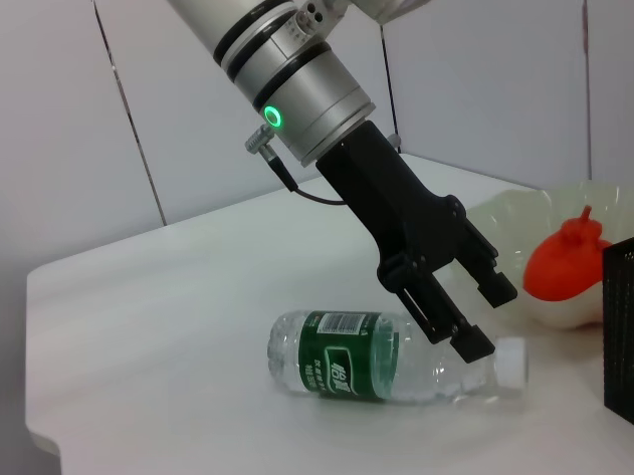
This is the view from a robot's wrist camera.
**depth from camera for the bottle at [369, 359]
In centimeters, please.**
41.1

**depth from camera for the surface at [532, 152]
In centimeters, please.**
74.0

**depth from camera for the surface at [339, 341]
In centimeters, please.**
42.2

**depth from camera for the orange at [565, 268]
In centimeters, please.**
46.4

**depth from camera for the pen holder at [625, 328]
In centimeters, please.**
34.9

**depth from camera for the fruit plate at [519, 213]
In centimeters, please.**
59.6

